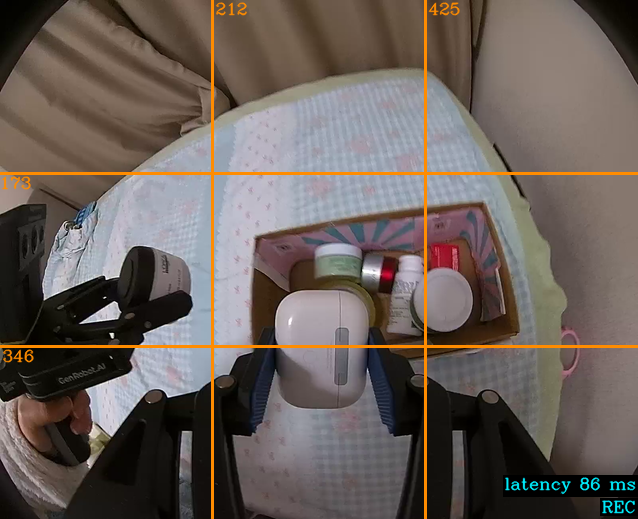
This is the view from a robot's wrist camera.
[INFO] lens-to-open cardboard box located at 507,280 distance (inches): 8.5
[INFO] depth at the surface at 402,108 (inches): 17.9
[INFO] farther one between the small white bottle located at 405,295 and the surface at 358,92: surface at 358,92
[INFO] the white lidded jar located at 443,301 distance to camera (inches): 9.0
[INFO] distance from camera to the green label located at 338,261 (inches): 12.7
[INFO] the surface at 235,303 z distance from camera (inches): 16.3
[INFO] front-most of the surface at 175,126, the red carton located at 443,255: red carton located at 443,255
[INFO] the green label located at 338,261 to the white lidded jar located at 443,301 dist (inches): 5.7
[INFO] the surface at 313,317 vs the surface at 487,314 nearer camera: surface at 313,317
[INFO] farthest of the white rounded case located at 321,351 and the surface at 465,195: surface at 465,195
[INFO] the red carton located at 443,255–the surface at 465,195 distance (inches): 5.8
